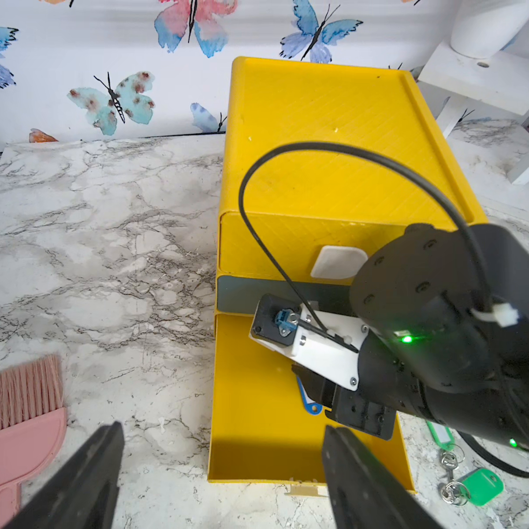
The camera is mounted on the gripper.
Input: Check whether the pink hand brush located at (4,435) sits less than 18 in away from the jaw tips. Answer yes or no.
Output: Yes
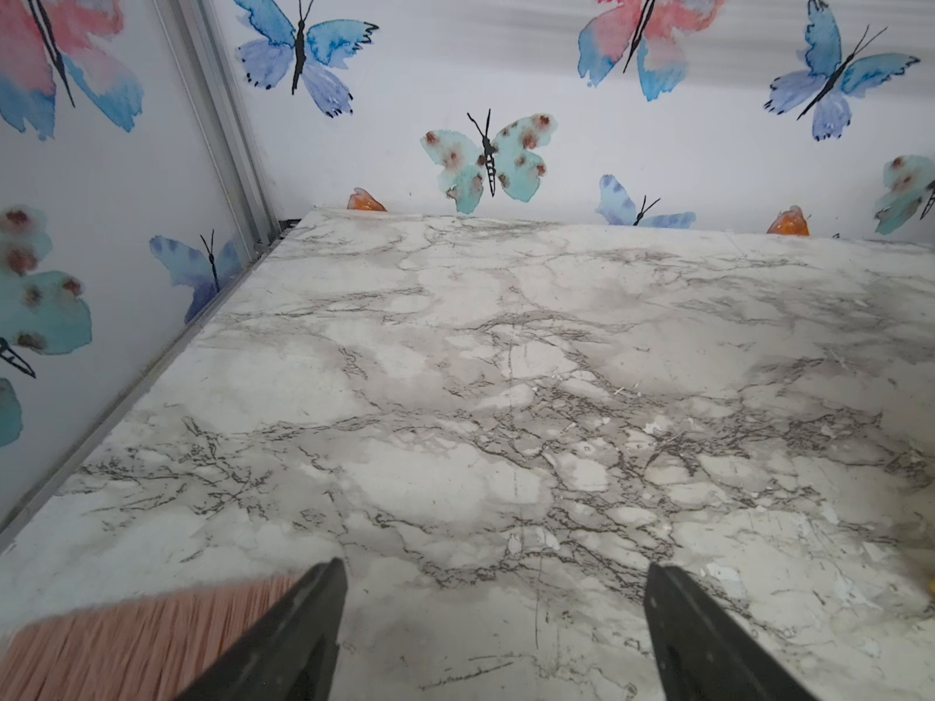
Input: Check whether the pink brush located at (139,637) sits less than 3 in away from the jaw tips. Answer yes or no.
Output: No
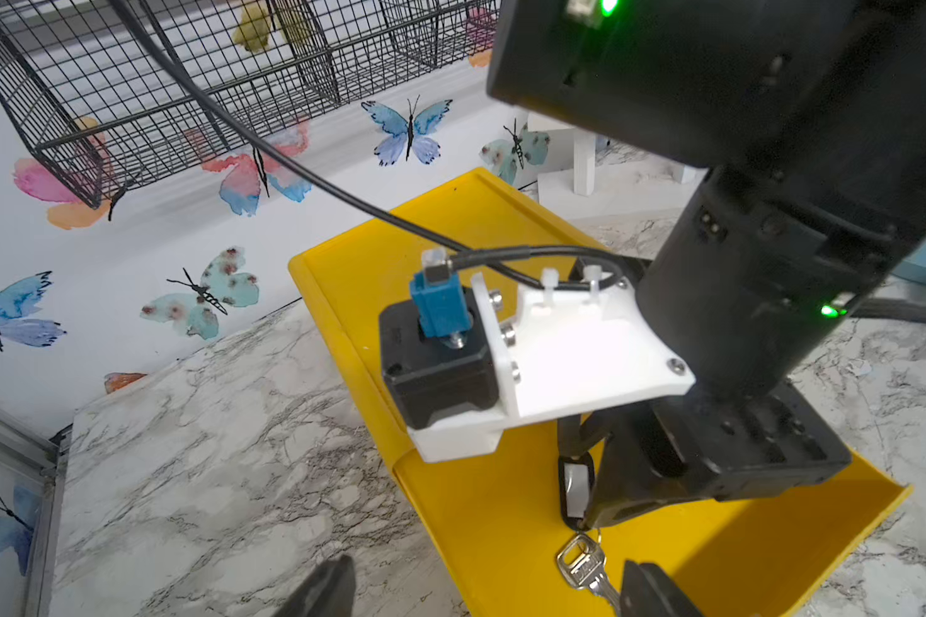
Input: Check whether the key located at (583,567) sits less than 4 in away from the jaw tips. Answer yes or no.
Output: No
